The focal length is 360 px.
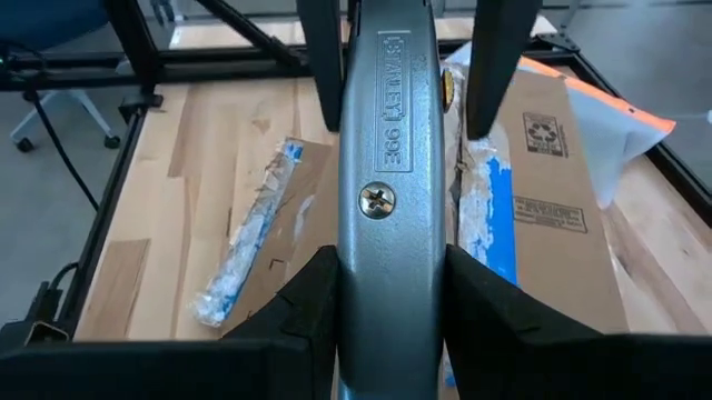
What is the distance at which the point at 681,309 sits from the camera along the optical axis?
1.239 ft

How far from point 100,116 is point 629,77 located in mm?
2969

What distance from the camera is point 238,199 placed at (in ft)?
1.459

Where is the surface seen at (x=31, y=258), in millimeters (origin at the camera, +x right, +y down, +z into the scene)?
(-1156, 211, 1288)

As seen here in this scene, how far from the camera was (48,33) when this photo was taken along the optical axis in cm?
125.5

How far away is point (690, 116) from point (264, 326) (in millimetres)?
2755

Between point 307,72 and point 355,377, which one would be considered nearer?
point 355,377

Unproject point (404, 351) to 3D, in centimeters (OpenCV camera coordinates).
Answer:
(1.2, 3.6, 8.7)

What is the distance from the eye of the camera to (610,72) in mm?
2238

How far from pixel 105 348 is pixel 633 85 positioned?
2838 millimetres

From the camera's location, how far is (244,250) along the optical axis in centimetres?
39.8

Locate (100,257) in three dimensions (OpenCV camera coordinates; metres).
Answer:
(-0.274, 0.062, 0.389)

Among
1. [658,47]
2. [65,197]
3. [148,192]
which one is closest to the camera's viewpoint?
[148,192]

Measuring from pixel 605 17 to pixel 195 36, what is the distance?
316.2 centimetres

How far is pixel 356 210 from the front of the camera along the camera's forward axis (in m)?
0.096

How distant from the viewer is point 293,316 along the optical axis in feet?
0.214

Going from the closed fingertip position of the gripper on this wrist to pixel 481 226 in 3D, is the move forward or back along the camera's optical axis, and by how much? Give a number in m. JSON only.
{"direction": "forward", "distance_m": 0.146}

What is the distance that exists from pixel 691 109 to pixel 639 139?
2.227m

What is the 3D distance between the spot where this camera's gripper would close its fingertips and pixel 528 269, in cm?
16.6

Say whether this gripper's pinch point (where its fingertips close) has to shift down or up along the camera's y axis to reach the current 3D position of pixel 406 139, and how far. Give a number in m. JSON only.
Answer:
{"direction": "up", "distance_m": 0.035}

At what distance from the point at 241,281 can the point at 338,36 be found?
316 millimetres

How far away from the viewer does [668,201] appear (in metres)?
0.467

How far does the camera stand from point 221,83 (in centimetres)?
58.5

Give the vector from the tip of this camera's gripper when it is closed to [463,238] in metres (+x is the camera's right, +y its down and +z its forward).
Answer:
(0.065, 0.008, 0.139)

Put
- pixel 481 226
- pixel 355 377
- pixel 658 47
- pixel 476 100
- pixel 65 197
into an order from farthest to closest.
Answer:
pixel 658 47 → pixel 65 197 → pixel 481 226 → pixel 476 100 → pixel 355 377

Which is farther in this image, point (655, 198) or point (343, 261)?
point (655, 198)
